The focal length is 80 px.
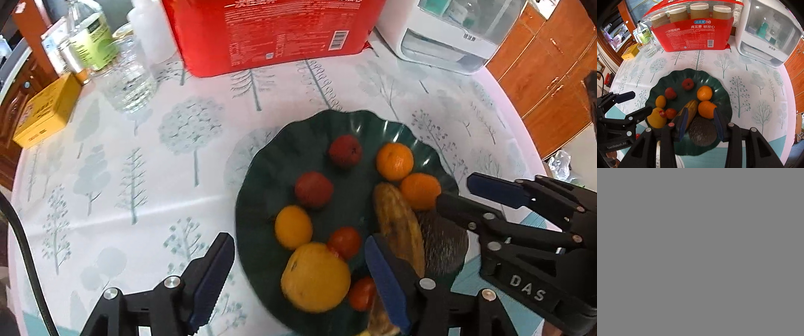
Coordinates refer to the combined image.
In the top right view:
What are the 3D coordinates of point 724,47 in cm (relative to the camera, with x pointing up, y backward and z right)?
(16.7, -28.2, 9.4)

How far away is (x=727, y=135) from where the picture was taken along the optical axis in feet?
0.220

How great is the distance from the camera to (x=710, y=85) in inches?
8.45

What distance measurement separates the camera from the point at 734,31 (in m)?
0.311

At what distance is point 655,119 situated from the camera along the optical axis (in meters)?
0.154

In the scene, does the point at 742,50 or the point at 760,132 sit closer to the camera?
the point at 760,132

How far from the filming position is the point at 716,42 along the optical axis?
25.3cm

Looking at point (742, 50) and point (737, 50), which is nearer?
point (742, 50)

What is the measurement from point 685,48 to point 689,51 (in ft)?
0.068

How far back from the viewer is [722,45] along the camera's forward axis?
0.266 meters

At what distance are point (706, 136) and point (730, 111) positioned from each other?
0.085m

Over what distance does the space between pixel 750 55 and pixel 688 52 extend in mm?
264

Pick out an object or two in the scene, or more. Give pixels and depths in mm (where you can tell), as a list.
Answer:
- brown kiwi (702, 131): 135 mm
- white appliance (769, 33)
- dark green wavy plate (716, 90): 206 mm
- small yellow fruit (660, 101): 192 mm
- glass (649, 50)
- big yellow fruit (657, 118): 155 mm

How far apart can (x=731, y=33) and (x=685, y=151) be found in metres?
0.531

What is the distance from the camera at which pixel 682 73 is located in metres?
0.230

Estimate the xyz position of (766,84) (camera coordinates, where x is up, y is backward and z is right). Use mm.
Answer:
(15, -220, 243)

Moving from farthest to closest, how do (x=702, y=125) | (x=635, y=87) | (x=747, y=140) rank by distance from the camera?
(x=635, y=87), (x=702, y=125), (x=747, y=140)

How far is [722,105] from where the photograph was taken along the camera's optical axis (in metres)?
0.191
